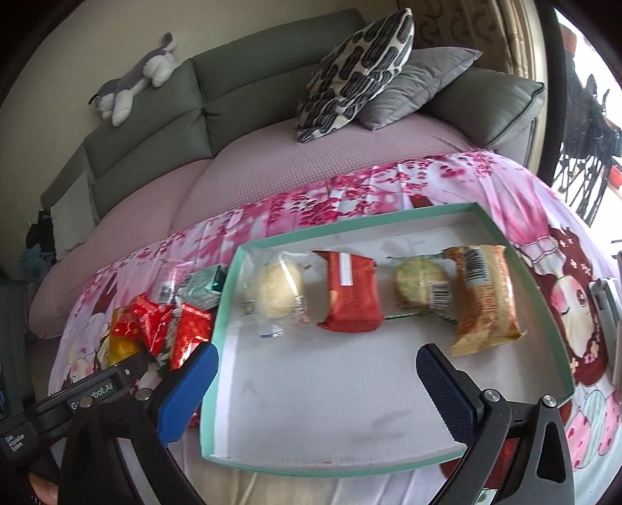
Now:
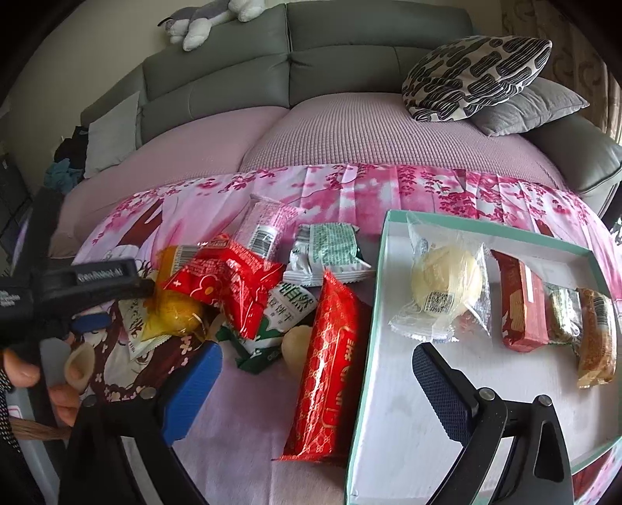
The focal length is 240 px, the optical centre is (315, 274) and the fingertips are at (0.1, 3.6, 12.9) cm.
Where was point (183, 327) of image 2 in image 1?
[125, 357]
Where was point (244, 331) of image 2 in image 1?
[152, 351]
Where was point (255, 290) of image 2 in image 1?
[157, 325]
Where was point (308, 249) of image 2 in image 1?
[183, 292]
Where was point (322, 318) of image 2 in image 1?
[179, 334]
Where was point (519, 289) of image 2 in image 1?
[330, 279]
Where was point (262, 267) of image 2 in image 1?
[158, 310]
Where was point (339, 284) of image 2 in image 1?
[196, 310]
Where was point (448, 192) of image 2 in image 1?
[313, 205]
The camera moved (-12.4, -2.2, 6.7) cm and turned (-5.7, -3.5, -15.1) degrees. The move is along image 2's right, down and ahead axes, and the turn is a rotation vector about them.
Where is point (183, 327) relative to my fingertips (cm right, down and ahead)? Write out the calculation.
Same point in image 1: (125, 357)
Lens distortion: too large to triangulate
Depth by eye: about 16.6 cm
Right of the camera: about -10.4 cm
Down from the camera: about 4.2 cm
From the fingertips = (right, down, depth) - fingertips = (-10.4, 4.2, 16.6) - (0.1, 3.6, 12.9) = (-10.5, 0.6, 3.7) cm
Is that point where the fingertips would close? no
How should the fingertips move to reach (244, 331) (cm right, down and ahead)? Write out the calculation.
Same point in image 1: (152, 351)
Lens distortion: too large to triangulate
Depth by eye: about 14.8 cm
Right of the camera: about -4.6 cm
Down from the camera: about 3.7 cm
From the fingertips = (right, down, depth) - fingertips = (-4.6, 3.7, 14.8) - (0.1, 3.6, 12.9) = (-4.7, 0.1, 1.9) cm
Is that point where the fingertips would close? no
